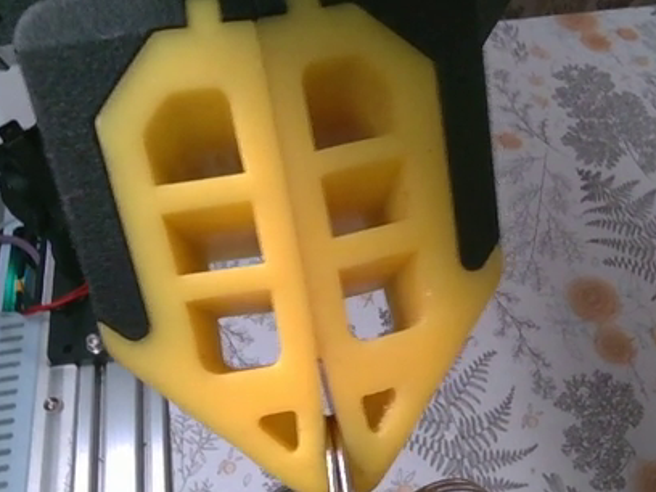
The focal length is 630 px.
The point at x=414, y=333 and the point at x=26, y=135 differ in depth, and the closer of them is the point at x=414, y=333.
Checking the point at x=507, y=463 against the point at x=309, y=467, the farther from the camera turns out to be the point at x=507, y=463.
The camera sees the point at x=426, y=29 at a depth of 76 mm.
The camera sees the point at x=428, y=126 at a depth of 78 mm.
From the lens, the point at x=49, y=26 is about 71 mm away.
